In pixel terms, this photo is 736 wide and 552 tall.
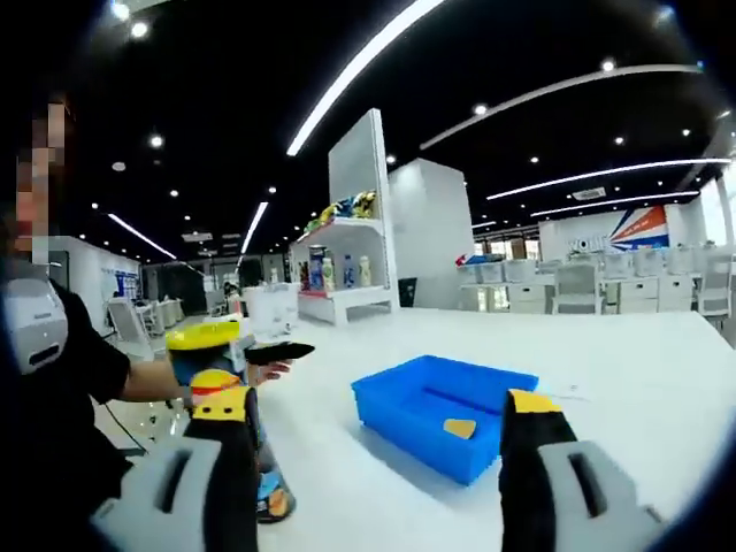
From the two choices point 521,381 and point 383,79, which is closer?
point 521,381

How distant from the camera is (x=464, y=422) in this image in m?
0.281

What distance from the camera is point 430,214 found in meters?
3.114

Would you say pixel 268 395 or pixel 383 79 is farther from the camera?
pixel 383 79

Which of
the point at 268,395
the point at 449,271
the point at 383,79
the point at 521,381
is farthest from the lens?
the point at 449,271

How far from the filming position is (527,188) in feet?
14.255

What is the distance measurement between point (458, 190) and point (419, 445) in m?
3.852

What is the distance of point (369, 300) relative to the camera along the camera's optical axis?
1.268 m

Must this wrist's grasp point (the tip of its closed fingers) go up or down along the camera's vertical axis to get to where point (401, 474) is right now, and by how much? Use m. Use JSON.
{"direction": "down", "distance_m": 0.178}

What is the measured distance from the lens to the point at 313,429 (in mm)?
321

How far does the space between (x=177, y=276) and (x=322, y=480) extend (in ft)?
25.147

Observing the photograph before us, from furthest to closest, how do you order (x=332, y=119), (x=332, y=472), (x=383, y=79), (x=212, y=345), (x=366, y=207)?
1. (x=332, y=119)
2. (x=383, y=79)
3. (x=366, y=207)
4. (x=332, y=472)
5. (x=212, y=345)

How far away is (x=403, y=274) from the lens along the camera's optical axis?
133.09 inches

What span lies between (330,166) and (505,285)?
2.088m

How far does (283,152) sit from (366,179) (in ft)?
7.402

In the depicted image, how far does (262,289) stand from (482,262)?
7.790ft

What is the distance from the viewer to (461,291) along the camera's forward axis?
2.887 metres

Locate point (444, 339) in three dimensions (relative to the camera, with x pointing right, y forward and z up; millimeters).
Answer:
(207, 754, -207)

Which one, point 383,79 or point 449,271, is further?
point 449,271

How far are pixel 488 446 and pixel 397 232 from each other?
3345mm

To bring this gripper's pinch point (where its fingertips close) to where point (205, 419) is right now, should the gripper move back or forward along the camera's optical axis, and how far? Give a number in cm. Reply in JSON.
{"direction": "back", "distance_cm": 6.5}

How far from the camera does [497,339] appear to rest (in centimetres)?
66.3

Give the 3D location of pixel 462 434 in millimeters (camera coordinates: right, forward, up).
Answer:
(108, 257, -208)

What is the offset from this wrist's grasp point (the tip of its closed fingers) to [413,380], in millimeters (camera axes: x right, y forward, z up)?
(48, 282, -133)

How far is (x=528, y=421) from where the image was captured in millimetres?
66

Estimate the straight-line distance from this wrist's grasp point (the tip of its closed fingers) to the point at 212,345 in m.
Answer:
0.127

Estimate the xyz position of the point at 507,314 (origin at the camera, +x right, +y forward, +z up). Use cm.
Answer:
(55.8, 95.5, -16.7)
